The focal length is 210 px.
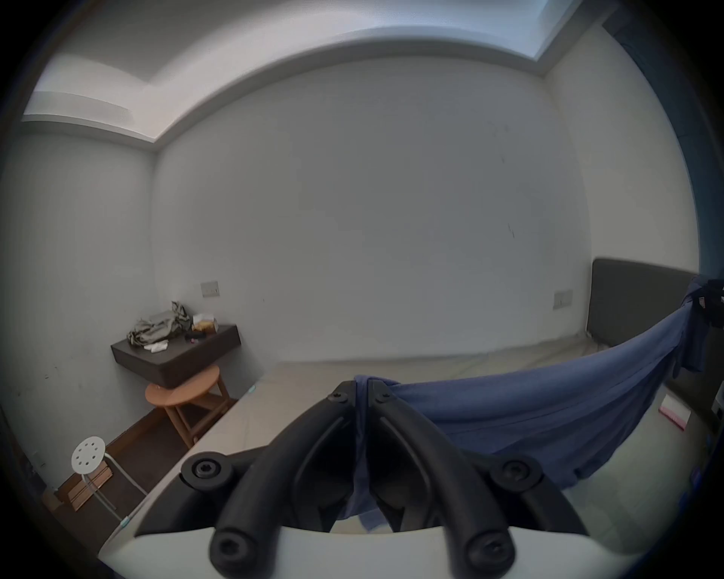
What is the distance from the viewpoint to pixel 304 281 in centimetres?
108.7

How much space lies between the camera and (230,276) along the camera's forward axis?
1.150 meters

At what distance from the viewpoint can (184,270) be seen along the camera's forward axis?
3.924ft

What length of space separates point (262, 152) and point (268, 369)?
4.355 feet

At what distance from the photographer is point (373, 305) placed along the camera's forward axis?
41.70 inches

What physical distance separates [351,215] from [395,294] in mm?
443

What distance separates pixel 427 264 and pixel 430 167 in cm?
48.4

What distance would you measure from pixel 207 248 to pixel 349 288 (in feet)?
3.203

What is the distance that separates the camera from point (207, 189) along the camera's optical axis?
3.511 ft

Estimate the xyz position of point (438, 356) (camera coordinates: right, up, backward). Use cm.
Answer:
(40.6, -35.1, -106.0)

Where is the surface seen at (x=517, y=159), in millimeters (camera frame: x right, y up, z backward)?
(837, 711, -816)

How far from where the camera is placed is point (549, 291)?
2.994ft

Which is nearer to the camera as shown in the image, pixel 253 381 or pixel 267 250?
pixel 267 250

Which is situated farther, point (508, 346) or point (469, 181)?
point (508, 346)

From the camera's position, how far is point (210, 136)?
1.000 meters

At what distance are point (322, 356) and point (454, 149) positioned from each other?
1.316 m

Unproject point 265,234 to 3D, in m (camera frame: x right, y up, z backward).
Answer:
(-0.531, 0.305, -1.072)

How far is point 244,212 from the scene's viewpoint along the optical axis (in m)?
1.065

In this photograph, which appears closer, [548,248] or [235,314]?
[548,248]

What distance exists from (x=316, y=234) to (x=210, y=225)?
75.6 centimetres

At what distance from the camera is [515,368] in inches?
31.69
